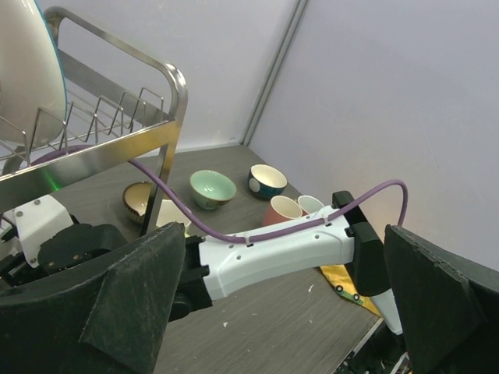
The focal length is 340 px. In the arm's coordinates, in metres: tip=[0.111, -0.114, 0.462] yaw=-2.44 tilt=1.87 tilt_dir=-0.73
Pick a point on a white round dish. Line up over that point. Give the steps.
White round dish: pixel (10, 69)
Going straight down, the gripper lands: below the image
Error right in the image ≈ -0.193 m
Error up in the image ≈ 0.121 m
Image right, in the arm's axes = (cos(yaw), sin(yaw)) = (cos(-2.44), sin(-2.44)) = (-0.764, -0.645)
Image up, in the arm's axes = (-sin(yaw), cos(yaw)) = (0.645, -0.764)
Move = error right × image right + error up × image up = -0.193 × (-0.764, -0.645) + 0.121 × (0.645, -0.764) = (0.225, 0.032) m
Goal = tip + move = (0.111, -0.114) + (0.225, 0.032) = (0.336, -0.082) m
Distance to move = √(0.225² + 0.032²) = 0.227 m
Lined up to begin with (within 0.02 m)? 0.227 ≥ 0.02, so no
